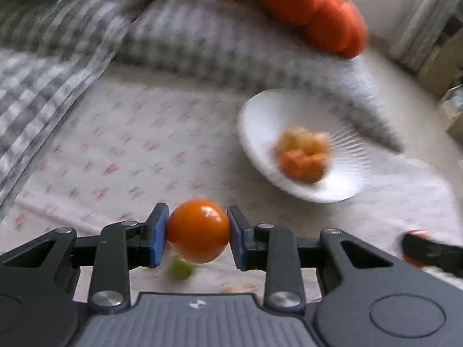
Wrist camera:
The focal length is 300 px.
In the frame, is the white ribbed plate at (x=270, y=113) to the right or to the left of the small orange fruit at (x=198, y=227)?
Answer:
right
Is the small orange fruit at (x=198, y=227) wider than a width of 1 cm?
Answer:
Yes.
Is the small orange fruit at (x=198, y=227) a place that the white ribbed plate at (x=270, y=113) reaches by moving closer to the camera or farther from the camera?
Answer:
closer
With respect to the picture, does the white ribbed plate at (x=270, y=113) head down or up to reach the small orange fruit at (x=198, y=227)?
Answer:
down
